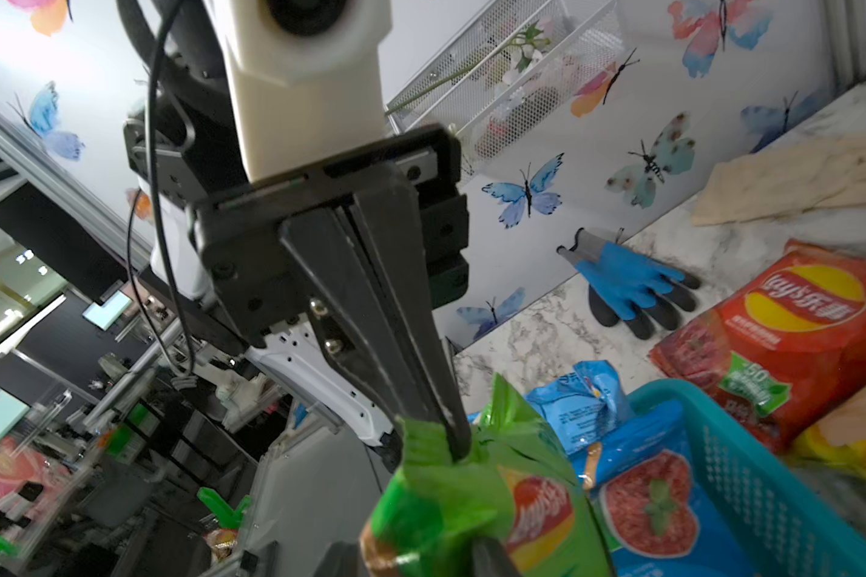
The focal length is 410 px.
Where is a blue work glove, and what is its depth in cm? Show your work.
Location: (636, 283)
Opposite edges: (606, 326), (637, 253)
Size in pixels = sqrt((637 - 606)**2 + (326 - 253)**2) = 79 px
Physical size ~ 11.7 cm
Distance from the camera = focal length * physical size / size in pixels = 410 * 11.7 / 79 = 60.7 cm
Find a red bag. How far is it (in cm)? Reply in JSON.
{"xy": [782, 351], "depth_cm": 36.0}
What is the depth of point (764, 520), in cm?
31.4
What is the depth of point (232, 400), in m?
1.39
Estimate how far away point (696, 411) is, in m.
0.34
